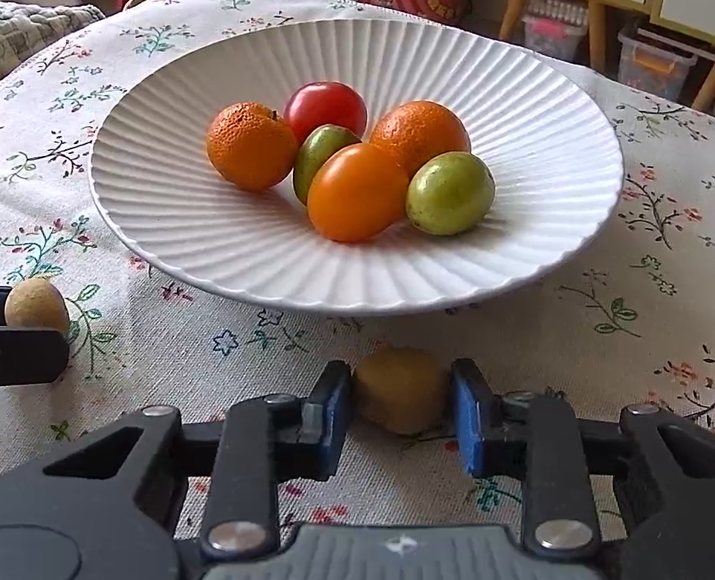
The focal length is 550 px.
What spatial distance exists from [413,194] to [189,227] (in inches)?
2.98

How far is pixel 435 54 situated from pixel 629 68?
3.069 feet

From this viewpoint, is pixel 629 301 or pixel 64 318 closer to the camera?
pixel 64 318

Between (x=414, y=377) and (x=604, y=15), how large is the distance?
1.082m

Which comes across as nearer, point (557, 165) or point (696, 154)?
point (557, 165)

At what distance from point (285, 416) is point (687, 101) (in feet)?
3.849

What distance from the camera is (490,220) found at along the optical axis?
0.190m

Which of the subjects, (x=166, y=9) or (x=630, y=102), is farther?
(x=166, y=9)

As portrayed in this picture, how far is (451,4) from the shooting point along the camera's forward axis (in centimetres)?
112.5

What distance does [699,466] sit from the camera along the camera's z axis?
7.2cm

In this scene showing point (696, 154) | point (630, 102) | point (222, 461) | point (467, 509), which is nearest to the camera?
point (222, 461)

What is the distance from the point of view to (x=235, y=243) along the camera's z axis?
7.05 inches

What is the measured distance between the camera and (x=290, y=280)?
0.156 meters

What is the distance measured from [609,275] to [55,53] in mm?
389

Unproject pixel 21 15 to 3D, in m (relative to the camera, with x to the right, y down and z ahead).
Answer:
(-0.293, -0.224, 0.366)

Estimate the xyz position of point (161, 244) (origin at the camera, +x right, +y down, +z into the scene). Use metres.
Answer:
(-0.059, -0.013, 0.159)

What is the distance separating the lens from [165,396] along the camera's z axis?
16.9cm

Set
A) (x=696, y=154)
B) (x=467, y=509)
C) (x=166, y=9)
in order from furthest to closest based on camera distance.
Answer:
(x=166, y=9) > (x=696, y=154) > (x=467, y=509)

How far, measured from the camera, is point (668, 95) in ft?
3.144

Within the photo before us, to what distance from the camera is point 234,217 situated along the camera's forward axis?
0.197m

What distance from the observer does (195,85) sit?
0.245m

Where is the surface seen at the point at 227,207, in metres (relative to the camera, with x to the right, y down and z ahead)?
(-0.049, -0.031, 0.204)

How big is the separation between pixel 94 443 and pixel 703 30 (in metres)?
1.117
